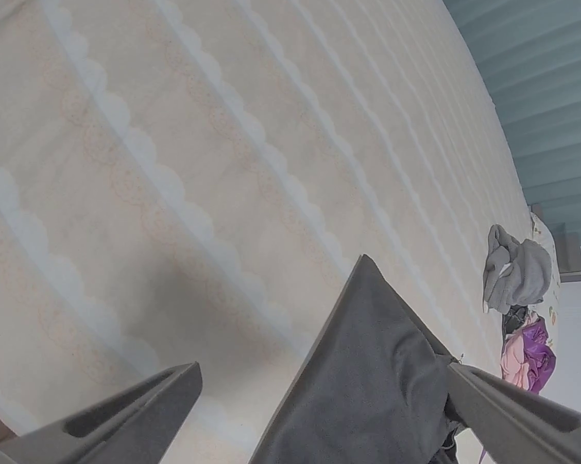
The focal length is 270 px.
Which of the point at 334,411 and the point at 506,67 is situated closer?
the point at 334,411

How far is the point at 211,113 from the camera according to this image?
177 mm

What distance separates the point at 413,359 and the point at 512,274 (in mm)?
351

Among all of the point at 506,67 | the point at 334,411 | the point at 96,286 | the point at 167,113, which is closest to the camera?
the point at 96,286

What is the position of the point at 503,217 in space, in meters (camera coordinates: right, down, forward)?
(0.593, -0.046, 0.609)

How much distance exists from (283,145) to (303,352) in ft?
0.529

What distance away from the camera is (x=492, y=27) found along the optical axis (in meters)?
0.872

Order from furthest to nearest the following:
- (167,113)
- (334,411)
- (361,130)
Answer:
1. (361,130)
2. (334,411)
3. (167,113)

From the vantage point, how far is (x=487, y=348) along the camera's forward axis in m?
0.429

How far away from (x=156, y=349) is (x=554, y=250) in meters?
1.570

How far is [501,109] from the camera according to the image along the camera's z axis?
1.083 m

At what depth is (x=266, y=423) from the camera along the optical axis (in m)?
0.162

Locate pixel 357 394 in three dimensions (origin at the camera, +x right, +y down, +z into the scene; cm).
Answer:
(5.3, 13.6, 19.6)

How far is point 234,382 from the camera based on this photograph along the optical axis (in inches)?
6.16

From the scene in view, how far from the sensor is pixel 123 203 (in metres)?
0.139

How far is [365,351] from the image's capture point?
0.208 metres

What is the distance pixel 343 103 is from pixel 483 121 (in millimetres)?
690

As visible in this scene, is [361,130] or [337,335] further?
[361,130]

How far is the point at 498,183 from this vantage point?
0.636 meters

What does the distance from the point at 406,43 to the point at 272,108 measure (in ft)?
1.226

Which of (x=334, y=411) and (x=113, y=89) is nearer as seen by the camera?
(x=113, y=89)

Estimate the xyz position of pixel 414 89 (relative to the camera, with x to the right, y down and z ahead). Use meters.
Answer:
(0.193, -0.233, 0.371)

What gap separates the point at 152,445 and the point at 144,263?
3.90 inches
